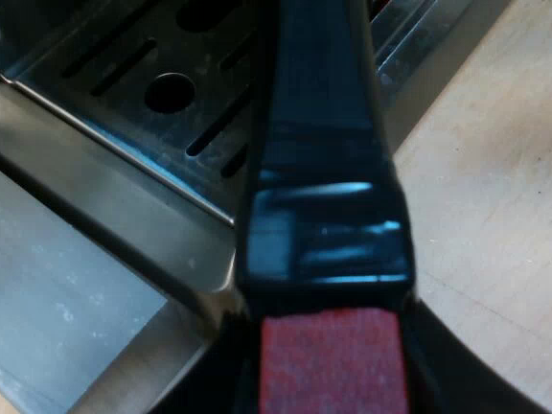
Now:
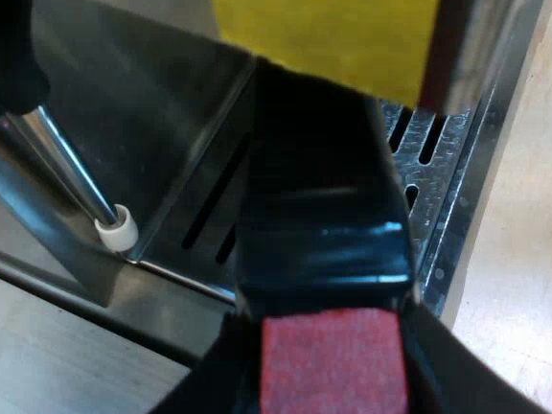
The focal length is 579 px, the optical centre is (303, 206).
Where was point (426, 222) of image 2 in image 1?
hidden
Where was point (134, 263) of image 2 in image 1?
[9, 82]
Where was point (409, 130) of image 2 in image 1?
hidden
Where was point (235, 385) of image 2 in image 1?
on the gripper
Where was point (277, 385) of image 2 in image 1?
moved
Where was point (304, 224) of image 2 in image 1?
moved
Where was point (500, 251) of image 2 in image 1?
[447, 172]
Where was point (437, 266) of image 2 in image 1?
hidden
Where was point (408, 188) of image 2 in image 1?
hidden
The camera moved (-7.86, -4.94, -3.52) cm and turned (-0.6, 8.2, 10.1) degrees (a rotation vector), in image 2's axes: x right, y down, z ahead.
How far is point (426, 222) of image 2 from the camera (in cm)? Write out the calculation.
Same point in image 1: hidden, so can't triangulate
Estimated depth ≈ 24.8 cm
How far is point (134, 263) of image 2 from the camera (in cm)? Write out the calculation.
Same point in image 1: (9, 82)
Lens distortion: small
Corrected for the turn = (9, 82) rotated by (0.6, -8.2, -10.1) degrees = (-125, 130)
Shift in x = -125 − 134 = -259 px
Pixels from centre = -125 − 303 = -428 px
Depth = (focal length × move right − pixels from centre × move ahead) ÷ shift = (579 × (-7.86) − (-428) × (-3.52)) ÷ (-259) = (-4550.94 − 1506.56) ÷ (-259) = -6057.5 ÷ (-259) = 23.4 cm
